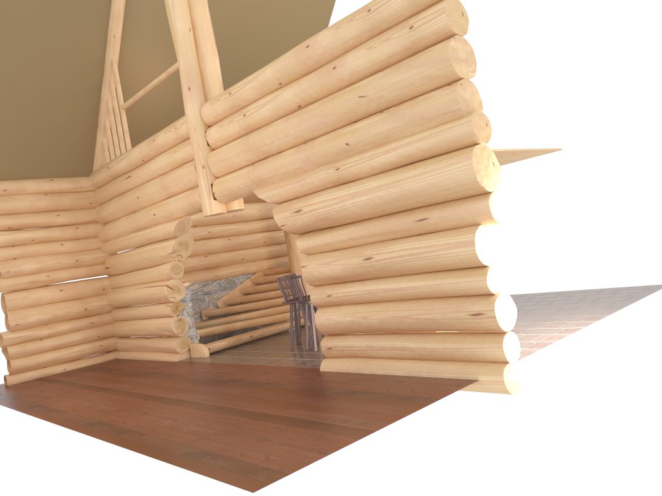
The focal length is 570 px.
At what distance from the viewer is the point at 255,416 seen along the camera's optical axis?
20.3ft

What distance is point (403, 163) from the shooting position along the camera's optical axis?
6.74 meters

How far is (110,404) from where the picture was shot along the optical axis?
325 inches

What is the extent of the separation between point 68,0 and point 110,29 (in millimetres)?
952

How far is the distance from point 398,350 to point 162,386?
4.06 m

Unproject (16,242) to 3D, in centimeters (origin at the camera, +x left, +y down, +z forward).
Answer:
(684, -12, 1247)

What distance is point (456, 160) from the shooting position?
604cm

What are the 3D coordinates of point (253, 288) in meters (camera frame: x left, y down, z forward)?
(1.89, 0.98, 13.92)

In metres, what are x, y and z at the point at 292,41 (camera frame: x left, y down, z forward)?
(1.03, -5.53, 15.30)

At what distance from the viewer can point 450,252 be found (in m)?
6.23

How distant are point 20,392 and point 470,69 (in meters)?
9.97

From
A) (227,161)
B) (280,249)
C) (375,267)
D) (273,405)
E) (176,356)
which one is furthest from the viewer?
(280,249)

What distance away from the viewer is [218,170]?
9.59 m

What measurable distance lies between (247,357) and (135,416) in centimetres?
330

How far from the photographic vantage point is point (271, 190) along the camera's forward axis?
8552mm

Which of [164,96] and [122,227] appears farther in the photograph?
[164,96]

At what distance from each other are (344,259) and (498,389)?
255cm

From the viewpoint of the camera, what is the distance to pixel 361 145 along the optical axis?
7.10 meters

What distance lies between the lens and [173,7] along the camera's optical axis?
9755mm

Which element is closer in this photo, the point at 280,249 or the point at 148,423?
the point at 148,423

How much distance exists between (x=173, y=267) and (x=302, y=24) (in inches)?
304

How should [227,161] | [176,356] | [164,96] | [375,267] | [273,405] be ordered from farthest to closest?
[164,96] > [176,356] > [227,161] > [375,267] > [273,405]

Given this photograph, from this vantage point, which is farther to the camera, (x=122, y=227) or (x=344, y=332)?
(x=122, y=227)
